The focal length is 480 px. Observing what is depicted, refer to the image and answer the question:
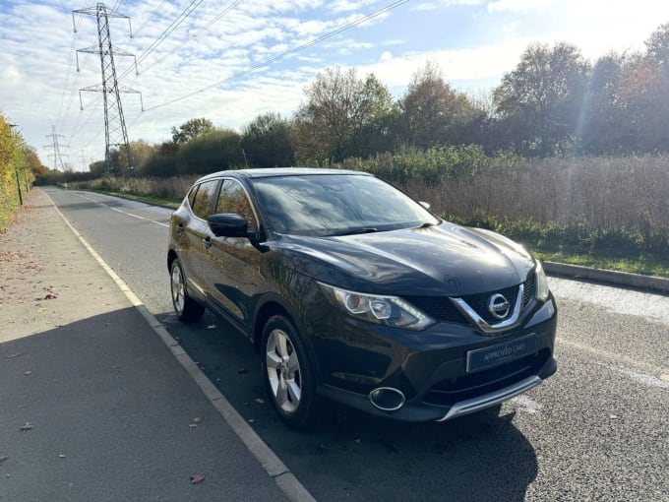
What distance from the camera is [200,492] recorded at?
8.82 ft

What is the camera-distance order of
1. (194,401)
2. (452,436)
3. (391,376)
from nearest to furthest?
(391,376) → (452,436) → (194,401)

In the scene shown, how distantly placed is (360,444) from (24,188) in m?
52.2

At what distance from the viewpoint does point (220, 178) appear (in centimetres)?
496

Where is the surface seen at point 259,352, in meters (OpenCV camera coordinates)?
(-0.58, 0.78, 3.71)

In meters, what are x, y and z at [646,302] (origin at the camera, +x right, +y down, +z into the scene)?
(4.03, 0.67, 6.22)

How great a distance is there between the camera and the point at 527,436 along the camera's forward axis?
3.12 m

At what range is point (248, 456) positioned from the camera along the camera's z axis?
3029 millimetres

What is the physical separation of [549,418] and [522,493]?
90cm

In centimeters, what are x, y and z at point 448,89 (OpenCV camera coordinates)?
(1003, -1429, 4262)

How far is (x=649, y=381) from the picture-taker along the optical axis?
383 cm

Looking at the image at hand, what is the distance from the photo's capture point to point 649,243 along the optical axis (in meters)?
8.85

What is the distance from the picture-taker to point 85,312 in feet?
21.2

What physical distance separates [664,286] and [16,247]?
47.4 feet

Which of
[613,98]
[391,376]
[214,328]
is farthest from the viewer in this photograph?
[613,98]

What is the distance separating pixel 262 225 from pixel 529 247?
7.77 m

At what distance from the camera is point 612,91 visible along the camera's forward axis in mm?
35531

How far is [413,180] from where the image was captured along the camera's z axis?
1549 centimetres

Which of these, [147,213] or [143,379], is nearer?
[143,379]

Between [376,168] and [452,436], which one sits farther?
[376,168]

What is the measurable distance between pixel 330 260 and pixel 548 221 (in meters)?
9.32

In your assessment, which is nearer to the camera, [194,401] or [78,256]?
[194,401]

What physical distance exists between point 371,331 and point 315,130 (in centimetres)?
4521
